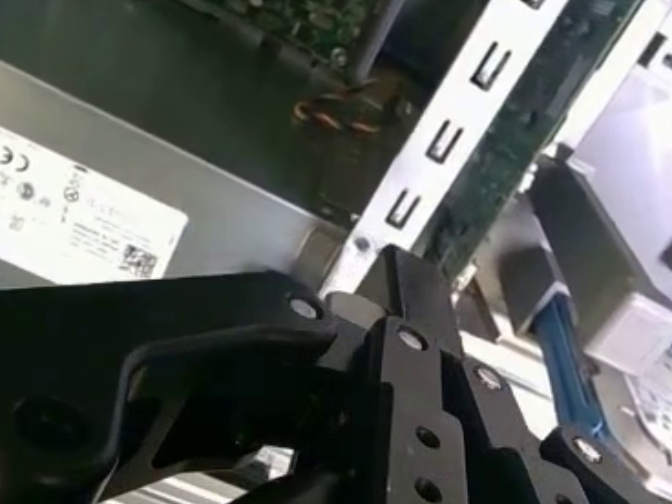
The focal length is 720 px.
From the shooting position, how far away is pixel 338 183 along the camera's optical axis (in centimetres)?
24.3

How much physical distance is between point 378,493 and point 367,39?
0.146 metres

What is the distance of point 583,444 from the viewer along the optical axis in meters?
0.112

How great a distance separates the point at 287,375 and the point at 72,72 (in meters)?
0.151

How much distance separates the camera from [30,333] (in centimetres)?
8.1

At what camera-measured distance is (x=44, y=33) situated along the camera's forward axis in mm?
234

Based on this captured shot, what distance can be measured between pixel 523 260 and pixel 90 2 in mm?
239

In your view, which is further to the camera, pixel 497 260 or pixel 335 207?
pixel 497 260

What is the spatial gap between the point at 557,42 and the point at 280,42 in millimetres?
125

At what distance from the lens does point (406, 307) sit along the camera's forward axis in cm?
13.4

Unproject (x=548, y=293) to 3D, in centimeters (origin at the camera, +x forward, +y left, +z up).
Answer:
(35.2, -10.6, -2.1)

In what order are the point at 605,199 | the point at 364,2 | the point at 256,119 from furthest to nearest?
the point at 605,199
the point at 364,2
the point at 256,119

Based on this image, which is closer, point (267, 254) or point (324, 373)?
point (324, 373)

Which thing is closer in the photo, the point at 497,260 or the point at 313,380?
the point at 313,380

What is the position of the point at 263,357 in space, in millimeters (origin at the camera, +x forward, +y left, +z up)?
(102, 10, -15)

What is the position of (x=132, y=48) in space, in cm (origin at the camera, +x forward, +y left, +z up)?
(26.2, 7.1, 7.0)

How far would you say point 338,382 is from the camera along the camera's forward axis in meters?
0.110

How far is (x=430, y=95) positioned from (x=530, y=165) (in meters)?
0.100

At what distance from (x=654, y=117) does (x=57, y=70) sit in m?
0.267

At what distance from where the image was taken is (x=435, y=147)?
191mm

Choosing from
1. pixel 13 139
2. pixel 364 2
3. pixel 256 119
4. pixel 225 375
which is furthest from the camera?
pixel 364 2

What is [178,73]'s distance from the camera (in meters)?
0.261

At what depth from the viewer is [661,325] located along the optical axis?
24.3cm
